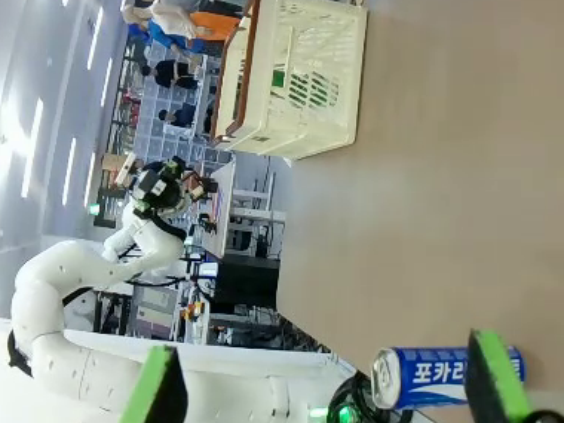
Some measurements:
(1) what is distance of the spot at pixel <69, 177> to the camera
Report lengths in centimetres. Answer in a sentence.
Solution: Its depth is about 541.5 cm.
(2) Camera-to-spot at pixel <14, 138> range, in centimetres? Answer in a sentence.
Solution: I'd estimate 391.8 cm.
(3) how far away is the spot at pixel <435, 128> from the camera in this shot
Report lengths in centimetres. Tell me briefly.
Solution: 65.1 cm or so.
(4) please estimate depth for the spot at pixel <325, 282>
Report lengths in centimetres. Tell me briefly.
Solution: 99.9 cm, roughly.
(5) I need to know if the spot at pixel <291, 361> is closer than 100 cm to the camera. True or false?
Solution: false
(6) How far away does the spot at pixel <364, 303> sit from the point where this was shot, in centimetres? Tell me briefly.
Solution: 80.5 cm, roughly.
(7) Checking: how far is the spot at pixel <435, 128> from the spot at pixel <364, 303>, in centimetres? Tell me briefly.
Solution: Approximately 29.5 cm.
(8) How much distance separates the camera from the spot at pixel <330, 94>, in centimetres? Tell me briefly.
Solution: Close to 89.0 cm.
